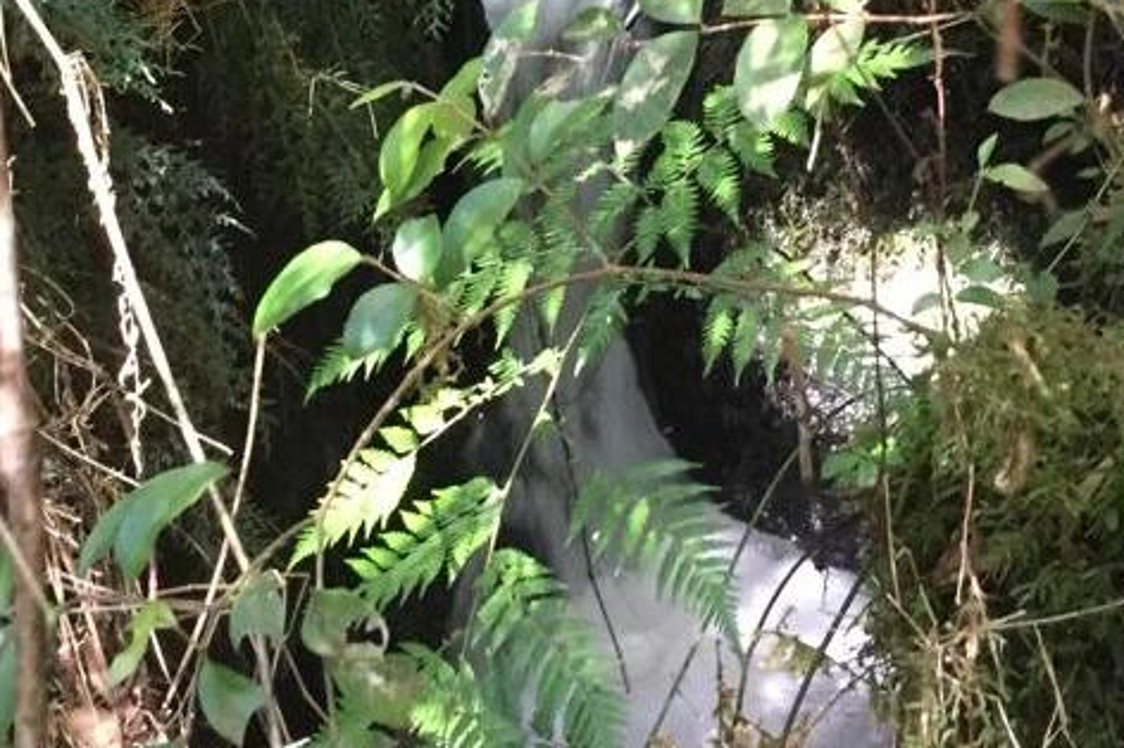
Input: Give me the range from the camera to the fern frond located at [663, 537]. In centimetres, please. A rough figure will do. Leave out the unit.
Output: 117
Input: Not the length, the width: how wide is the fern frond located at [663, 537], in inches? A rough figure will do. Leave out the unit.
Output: 2
